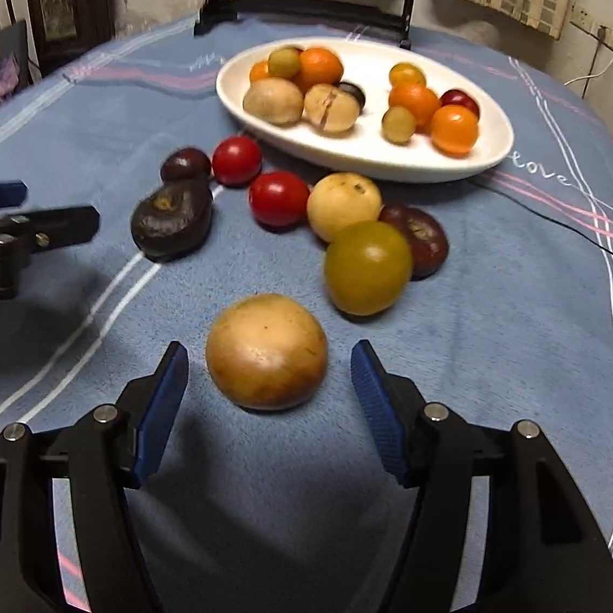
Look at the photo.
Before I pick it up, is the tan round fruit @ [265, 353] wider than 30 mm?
Yes.

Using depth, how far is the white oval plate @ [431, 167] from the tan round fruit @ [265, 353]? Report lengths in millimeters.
Straight line: 136 mm.

